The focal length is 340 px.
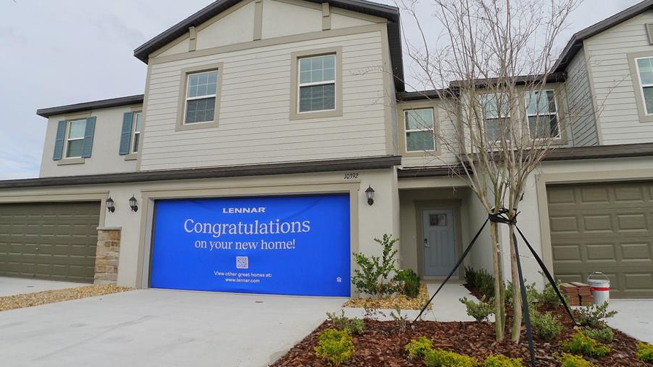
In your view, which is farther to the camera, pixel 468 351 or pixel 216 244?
pixel 216 244

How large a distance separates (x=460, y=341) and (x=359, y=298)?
3.38 metres

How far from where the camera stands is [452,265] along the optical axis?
35.0ft

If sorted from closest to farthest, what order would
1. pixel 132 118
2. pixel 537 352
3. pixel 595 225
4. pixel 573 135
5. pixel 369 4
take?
pixel 537 352, pixel 595 225, pixel 369 4, pixel 573 135, pixel 132 118

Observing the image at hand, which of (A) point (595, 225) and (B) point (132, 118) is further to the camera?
(B) point (132, 118)

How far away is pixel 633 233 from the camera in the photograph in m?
6.93

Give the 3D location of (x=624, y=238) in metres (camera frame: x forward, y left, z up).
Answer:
(6.93, -6.05, -1.11)

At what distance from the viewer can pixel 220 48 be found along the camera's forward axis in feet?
32.8

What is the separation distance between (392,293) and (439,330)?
2.53 meters

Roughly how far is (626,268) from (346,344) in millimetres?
6667

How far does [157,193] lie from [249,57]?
4516 millimetres

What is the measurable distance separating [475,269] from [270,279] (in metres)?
5.50

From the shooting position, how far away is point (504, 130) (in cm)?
424

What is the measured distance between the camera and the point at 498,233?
13.4 feet

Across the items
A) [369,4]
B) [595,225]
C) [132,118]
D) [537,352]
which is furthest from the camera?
[132,118]

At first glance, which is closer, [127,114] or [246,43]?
[246,43]

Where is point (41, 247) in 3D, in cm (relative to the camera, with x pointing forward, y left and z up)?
(998, 839, -189)

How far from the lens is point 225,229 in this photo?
27.5 feet

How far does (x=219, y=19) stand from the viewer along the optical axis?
10.2 metres

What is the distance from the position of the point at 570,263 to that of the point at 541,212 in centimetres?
119

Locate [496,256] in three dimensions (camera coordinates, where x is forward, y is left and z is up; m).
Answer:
(3.95, -1.97, -0.84)

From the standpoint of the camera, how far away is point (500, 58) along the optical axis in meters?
4.15

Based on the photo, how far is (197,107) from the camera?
9.89 metres
